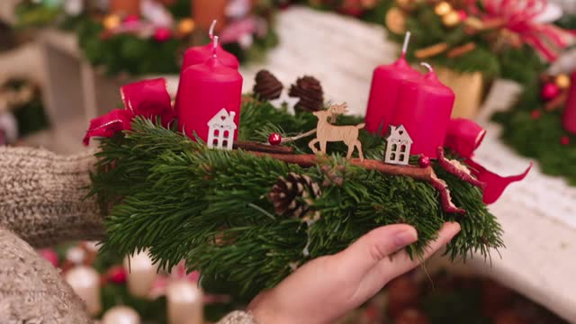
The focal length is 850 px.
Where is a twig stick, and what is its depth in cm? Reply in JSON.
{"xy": [379, 167], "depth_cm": 63.9}
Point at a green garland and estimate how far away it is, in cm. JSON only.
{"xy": [243, 216], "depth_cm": 61.6}
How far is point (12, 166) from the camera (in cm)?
74.3
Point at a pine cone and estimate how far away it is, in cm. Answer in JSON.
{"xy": [293, 194], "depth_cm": 60.0}
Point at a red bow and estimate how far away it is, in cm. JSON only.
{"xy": [134, 106], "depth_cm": 70.1}
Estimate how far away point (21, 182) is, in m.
0.749
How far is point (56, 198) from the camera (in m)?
0.769
